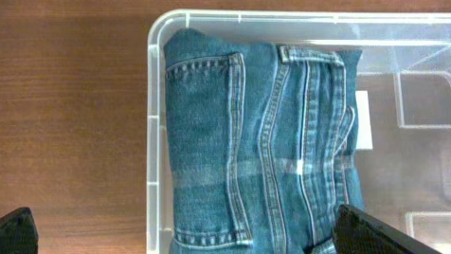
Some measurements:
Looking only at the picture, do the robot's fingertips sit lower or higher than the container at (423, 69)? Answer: Lower.
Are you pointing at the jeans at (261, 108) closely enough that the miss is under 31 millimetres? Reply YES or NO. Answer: NO.
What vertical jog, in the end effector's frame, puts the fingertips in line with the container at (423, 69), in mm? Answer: Down 47 millimetres.
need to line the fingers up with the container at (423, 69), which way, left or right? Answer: Right.
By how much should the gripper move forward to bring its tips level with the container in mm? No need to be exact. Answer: ~305 millimetres.
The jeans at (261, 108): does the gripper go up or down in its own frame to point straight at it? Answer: Down.
